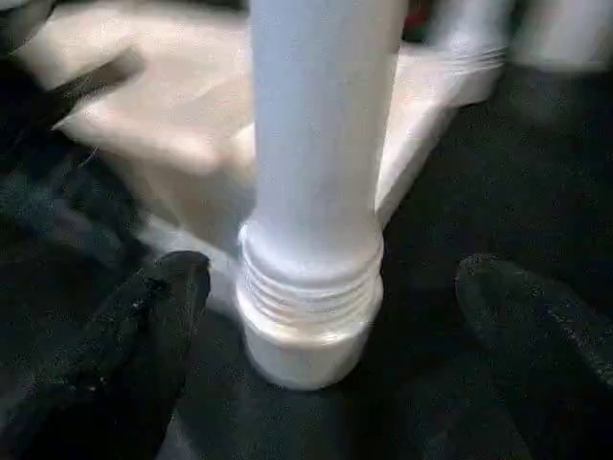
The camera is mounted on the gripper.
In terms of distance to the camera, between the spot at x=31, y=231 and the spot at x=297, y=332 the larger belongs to the spot at x=31, y=231.
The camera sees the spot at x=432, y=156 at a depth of 299 millimeters.
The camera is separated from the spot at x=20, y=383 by 154 millimeters.
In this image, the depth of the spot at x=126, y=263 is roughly 205 millimeters.
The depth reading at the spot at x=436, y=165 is 290 millimeters.
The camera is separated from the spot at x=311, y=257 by 113 millimeters.
